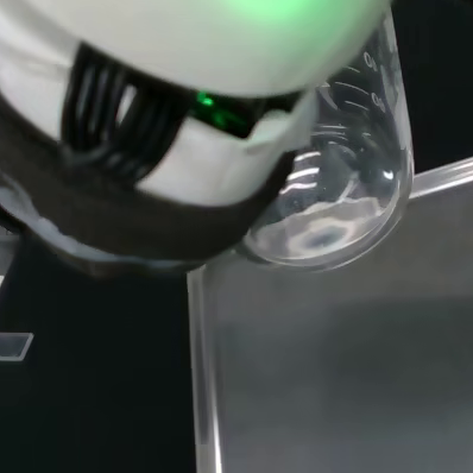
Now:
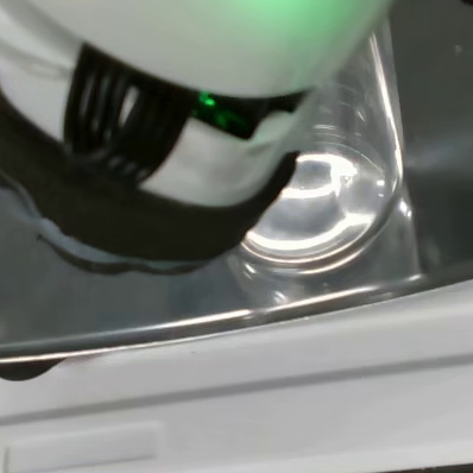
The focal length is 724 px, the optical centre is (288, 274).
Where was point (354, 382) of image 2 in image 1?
out of view
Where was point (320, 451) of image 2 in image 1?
out of view
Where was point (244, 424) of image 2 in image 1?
out of view
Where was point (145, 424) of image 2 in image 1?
out of view
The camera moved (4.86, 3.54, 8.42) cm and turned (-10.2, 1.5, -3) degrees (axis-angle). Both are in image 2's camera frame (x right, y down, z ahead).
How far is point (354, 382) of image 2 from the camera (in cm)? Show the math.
Same point in image 1: out of view, so can't triangulate
Estimated depth ≈ 17.5 cm
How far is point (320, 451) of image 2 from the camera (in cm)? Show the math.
Same point in image 1: out of view, so can't triangulate
Estimated depth ≈ 16.9 cm
